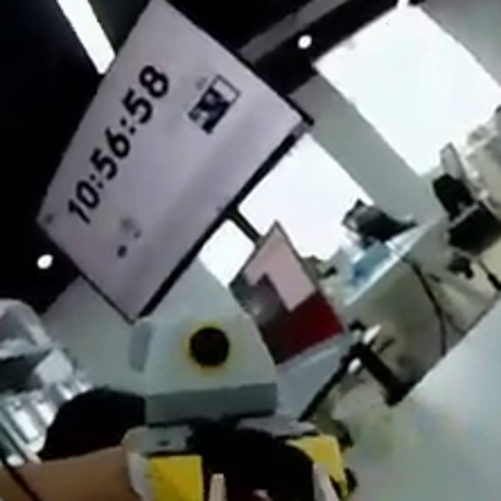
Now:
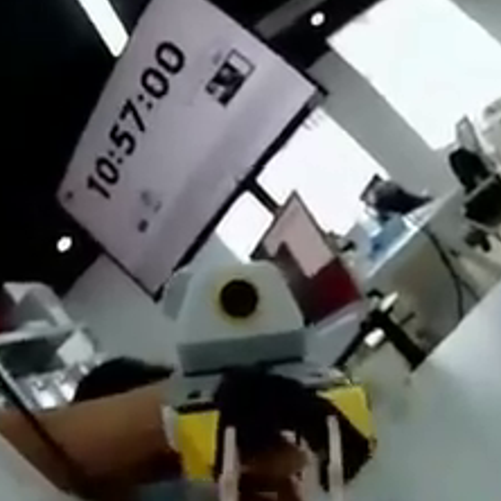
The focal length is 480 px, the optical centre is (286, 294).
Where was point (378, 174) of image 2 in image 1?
[360, 199]
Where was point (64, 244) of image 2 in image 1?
[44, 262]
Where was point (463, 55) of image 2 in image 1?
[448, 81]
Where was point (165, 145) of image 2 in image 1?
[147, 171]
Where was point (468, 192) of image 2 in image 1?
[451, 219]
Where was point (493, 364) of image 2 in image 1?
[477, 400]
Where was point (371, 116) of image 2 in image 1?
[355, 140]
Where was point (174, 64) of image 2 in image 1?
[158, 88]
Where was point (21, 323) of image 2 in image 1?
[0, 341]
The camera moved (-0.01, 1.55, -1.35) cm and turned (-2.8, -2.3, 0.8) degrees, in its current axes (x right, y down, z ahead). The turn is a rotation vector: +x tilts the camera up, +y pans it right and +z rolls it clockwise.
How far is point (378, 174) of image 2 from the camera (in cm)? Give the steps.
In image 1: (360, 199)
Lens distortion: small
Corrected for the turn = (360, 199) rotated by (2.8, 2.3, -0.8) degrees = (379, 172)
Shift in y = 172 - 174 = -2 px, too small to triangulate
Depth by eye: about 486.9 cm
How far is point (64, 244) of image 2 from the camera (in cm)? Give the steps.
In image 1: (44, 262)
Lens distortion: too large to triangulate
Depth by eye: about 442.4 cm
